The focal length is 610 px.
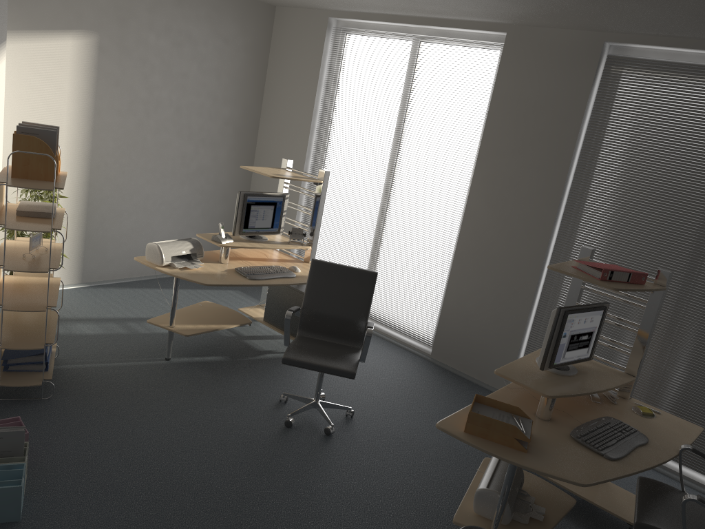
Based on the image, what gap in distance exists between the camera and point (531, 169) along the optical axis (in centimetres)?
493

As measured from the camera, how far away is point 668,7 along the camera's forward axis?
3.40m

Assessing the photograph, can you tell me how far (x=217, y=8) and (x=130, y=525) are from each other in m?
4.93

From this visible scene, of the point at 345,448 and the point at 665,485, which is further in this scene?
the point at 345,448

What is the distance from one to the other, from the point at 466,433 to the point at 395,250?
311cm

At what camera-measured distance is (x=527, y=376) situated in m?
3.42

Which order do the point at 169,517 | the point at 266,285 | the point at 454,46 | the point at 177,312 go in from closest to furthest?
the point at 169,517
the point at 266,285
the point at 177,312
the point at 454,46

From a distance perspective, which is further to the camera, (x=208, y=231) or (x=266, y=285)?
(x=208, y=231)

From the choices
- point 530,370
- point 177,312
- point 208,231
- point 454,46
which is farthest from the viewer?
point 208,231

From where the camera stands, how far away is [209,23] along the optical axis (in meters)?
6.06

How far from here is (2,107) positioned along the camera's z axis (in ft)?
13.4

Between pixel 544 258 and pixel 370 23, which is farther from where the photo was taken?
pixel 370 23

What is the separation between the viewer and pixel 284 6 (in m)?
6.49

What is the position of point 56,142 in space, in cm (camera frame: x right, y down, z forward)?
(-190, -78, 391)

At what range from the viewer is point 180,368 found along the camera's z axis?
15.2ft

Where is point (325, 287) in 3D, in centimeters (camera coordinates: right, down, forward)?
(-19, 16, 435)

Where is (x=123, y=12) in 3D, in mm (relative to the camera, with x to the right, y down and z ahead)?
(-2022, -2222, 5392)

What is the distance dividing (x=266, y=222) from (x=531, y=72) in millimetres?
2481

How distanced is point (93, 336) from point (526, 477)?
3.43 metres

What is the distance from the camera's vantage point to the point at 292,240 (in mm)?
5473

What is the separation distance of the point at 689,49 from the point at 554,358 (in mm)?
2430

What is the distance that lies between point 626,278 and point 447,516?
5.58 ft

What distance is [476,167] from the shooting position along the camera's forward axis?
17.2ft
